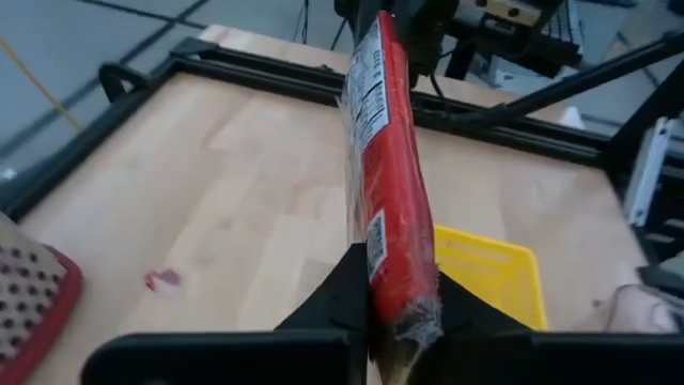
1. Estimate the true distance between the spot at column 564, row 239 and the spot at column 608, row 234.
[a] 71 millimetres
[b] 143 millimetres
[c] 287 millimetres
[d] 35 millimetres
[a]
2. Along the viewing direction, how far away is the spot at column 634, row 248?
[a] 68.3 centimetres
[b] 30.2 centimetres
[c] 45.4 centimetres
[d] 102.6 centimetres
[c]
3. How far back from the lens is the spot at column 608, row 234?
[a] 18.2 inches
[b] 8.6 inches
[a]
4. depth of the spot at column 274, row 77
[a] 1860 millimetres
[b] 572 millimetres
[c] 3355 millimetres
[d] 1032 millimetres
[b]
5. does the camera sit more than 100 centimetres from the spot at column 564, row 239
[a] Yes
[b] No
[b]
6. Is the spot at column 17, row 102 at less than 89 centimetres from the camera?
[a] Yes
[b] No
[b]
